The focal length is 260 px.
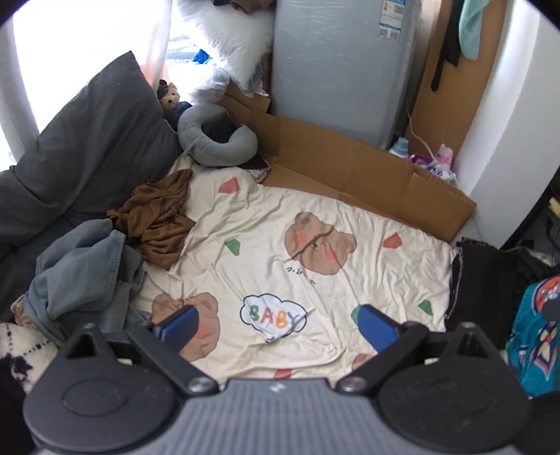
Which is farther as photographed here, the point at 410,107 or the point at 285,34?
the point at 410,107

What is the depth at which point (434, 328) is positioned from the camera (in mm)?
565

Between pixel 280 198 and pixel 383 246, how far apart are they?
0.362 metres

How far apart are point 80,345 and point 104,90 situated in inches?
30.50

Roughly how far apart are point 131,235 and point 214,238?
241mm

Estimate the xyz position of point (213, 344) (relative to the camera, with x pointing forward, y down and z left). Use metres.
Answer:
(0.529, 0.235, 0.146)

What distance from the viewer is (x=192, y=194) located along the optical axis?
78.1 centimetres

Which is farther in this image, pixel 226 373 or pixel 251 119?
pixel 251 119

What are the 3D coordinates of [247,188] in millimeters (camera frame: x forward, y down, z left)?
(823, -169, 98)

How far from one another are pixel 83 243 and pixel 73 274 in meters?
0.116

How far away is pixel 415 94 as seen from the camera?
0.781m

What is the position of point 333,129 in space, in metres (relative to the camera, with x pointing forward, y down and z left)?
(0.813, -0.381, -0.192)

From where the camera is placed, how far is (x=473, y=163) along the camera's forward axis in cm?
64.1

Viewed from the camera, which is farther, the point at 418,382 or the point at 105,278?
the point at 105,278

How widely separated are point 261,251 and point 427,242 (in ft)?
1.757

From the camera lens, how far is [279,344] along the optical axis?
1.769 ft

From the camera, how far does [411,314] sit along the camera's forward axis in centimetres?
59.7

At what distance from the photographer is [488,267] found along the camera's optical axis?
56.7cm

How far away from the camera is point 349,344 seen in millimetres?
541

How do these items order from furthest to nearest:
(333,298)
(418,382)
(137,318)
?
1. (333,298)
2. (137,318)
3. (418,382)

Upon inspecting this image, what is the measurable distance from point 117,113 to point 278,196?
580mm

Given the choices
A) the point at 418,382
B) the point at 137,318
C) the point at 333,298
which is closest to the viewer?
the point at 418,382

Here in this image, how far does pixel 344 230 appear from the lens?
76.9 centimetres
